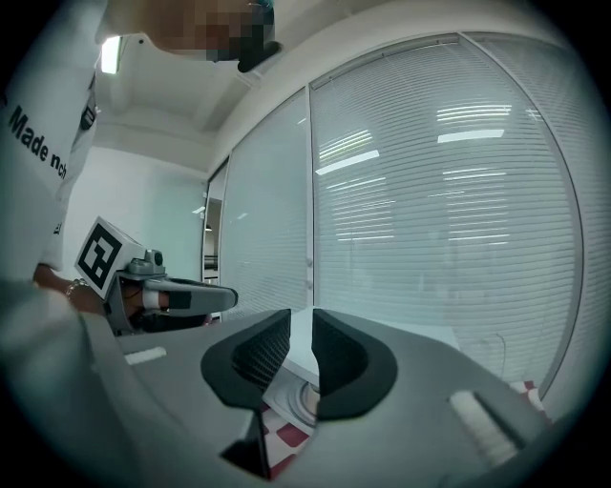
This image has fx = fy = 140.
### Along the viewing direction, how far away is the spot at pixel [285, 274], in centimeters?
I'd estimate 73.7 cm.

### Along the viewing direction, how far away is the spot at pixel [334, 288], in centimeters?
I'd estimate 56.1 cm.

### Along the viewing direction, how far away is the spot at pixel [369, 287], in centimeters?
I'd estimate 48.0 cm.

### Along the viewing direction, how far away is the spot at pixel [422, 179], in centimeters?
I'd estimate 39.4 cm.

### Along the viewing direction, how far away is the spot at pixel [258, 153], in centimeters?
I'd estimate 109.5 cm.

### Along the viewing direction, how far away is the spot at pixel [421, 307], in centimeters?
I'd estimate 36.9 cm.

